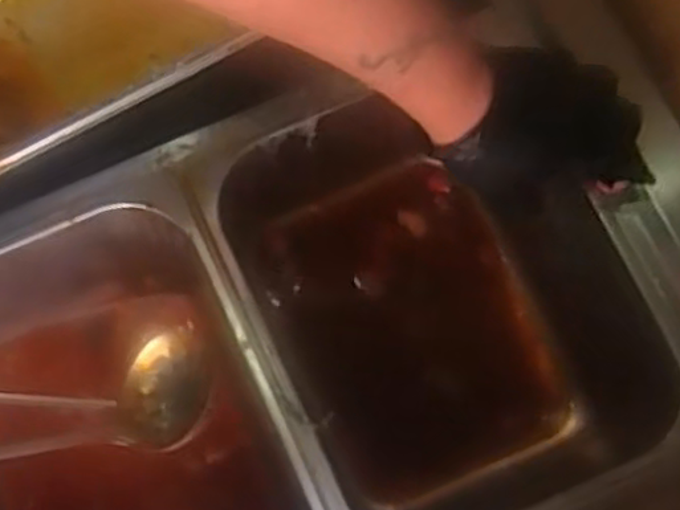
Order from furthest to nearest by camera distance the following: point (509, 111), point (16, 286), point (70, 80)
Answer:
point (70, 80) > point (16, 286) > point (509, 111)

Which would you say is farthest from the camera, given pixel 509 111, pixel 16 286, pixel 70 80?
pixel 70 80

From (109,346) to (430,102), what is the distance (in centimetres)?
33.8

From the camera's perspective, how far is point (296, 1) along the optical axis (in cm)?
40.1

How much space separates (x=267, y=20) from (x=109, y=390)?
35.4cm

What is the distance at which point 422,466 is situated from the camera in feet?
2.187

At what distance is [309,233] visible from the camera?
2.414ft

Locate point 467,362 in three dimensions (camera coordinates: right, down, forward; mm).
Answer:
(101, 88, 701)

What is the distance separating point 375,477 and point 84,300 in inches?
10.59

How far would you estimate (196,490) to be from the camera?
0.683 meters

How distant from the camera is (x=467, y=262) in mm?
729

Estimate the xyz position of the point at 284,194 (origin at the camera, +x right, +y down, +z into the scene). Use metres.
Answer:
(-0.046, -0.049, 0.693)

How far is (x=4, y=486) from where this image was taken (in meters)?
0.665

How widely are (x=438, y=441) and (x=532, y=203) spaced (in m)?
0.215

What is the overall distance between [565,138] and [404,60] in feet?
0.503

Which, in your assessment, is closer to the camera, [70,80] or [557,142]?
[557,142]

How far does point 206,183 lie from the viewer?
58.3 cm

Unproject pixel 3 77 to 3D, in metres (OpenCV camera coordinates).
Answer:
(-0.306, -0.161, 0.763)

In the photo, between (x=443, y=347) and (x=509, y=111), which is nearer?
(x=509, y=111)

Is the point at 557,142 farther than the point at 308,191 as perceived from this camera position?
No

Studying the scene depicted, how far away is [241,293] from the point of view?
574mm

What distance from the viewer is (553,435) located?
67.2cm

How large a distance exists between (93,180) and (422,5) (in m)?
0.273
